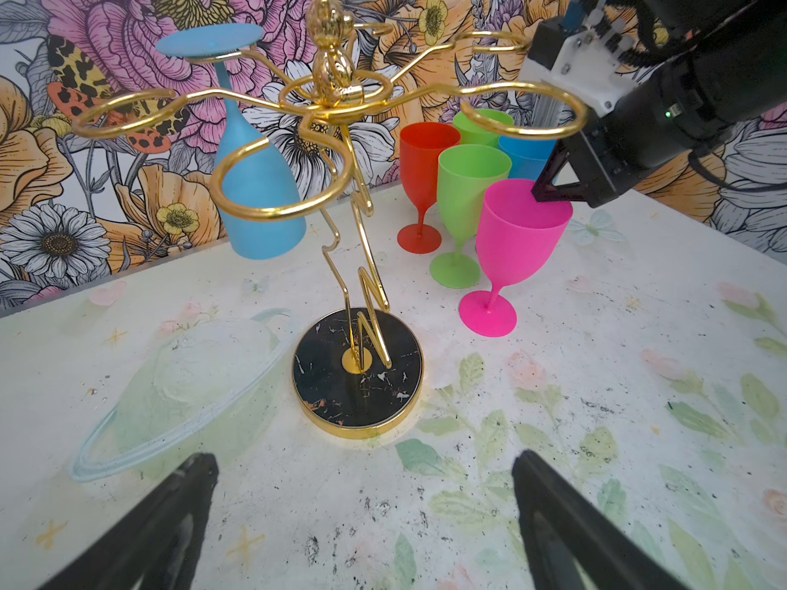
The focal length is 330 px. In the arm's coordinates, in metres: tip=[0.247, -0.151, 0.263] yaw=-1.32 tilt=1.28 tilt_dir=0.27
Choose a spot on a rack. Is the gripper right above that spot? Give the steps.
Rack: pixel (359, 377)
Where the gripper would land: below the image
Gap right in the image ≈ -0.014 m
Gap up in the image ≈ 0.172 m
Image right, in the arm's axes = (cos(yaw), sin(yaw)) = (cos(-1.32), sin(-1.32)) = (0.248, -0.969)
Image up, in the arm's axes = (-sin(yaw), cos(yaw)) = (0.969, 0.248)
Move = gap right · image right + gap up · image up = -0.014 · (0.248, -0.969) + 0.172 · (0.969, 0.248) = (0.163, 0.056) m
Target = tip + move = (0.247, -0.151) + (0.163, 0.056) = (0.410, -0.095) m
Distance to move = √(0.163² + 0.056²) = 0.172 m
Lined up (within 0.02 m)? 0.172 ≥ 0.02, so no
